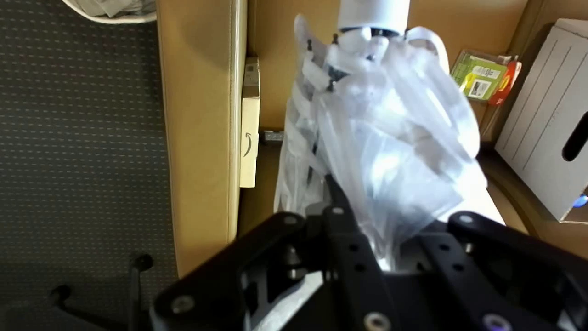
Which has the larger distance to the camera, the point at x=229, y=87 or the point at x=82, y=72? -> the point at x=82, y=72
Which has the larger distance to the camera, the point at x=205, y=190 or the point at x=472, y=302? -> the point at x=205, y=190
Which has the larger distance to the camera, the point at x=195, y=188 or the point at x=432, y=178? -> the point at x=195, y=188
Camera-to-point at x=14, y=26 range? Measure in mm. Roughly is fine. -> approximately 1000 millimetres
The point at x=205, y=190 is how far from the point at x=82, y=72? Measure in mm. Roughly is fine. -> approximately 844 millimetres
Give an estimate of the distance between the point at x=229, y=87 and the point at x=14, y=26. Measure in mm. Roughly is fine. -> approximately 971 millimetres
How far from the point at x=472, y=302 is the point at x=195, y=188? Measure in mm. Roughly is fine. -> approximately 492 millimetres
